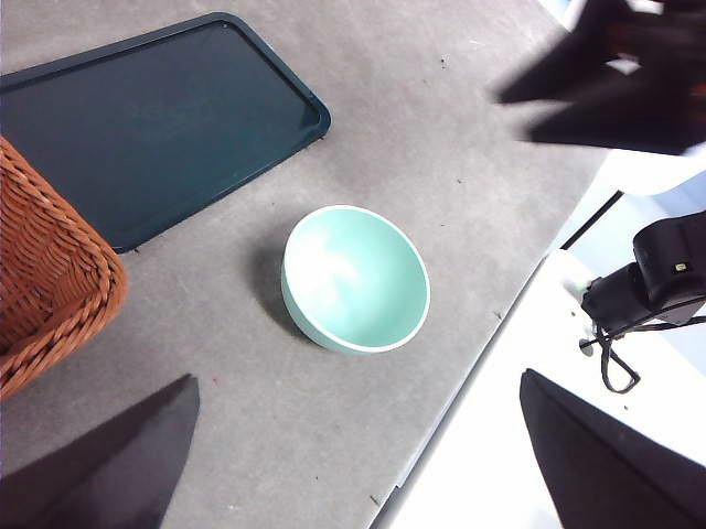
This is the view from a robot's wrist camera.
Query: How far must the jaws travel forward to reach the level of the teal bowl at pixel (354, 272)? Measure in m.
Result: Around 0.302m
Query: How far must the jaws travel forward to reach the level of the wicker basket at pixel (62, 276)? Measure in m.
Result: Around 0.175m
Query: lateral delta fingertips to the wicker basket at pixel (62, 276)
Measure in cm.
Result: Left 18.0cm
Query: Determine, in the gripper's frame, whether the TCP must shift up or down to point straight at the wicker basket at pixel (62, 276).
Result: Down
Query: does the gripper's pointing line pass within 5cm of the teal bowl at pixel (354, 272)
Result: No
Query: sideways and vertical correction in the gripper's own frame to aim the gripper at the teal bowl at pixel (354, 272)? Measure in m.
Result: Left 0.007m and down 0.088m
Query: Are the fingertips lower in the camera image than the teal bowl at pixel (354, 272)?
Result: Yes
